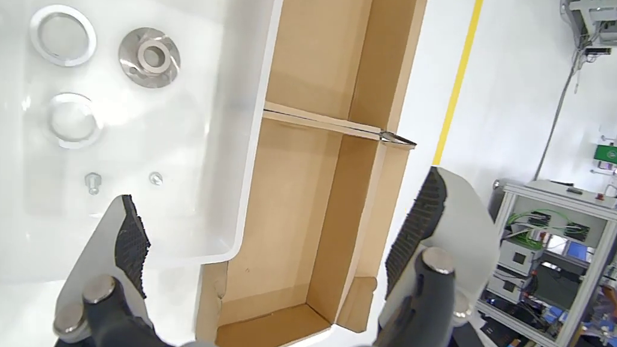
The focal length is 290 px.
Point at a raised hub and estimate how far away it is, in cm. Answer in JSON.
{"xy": [148, 56], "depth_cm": 27.1}
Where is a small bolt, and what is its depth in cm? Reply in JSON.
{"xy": [91, 184], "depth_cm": 28.7}
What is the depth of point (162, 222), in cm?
33.6
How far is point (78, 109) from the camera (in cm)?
26.6
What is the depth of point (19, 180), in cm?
25.4
